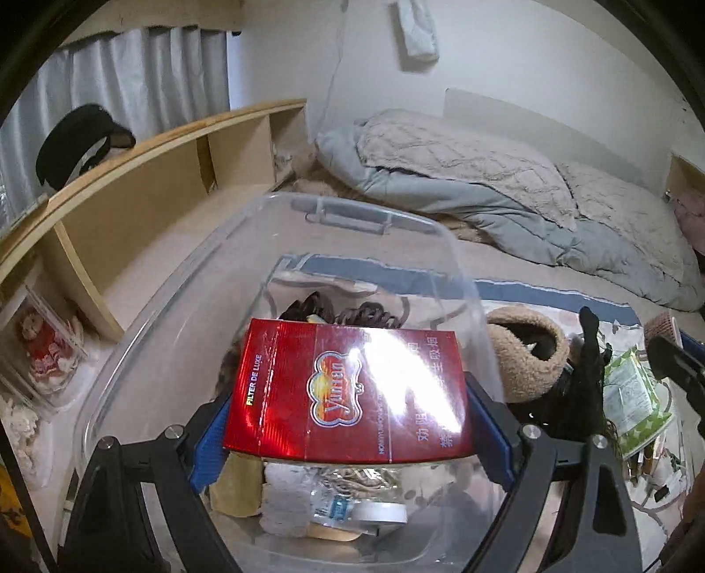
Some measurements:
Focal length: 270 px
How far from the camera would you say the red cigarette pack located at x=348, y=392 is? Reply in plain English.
Maybe 0.091 m.

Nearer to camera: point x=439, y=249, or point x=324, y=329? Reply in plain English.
The nearer one is point x=324, y=329.

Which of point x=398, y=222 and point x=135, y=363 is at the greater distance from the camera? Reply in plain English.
That would be point x=398, y=222.

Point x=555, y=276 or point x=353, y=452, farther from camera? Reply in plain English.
Point x=555, y=276 is further.

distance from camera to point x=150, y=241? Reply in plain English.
The depth is 0.594 m.

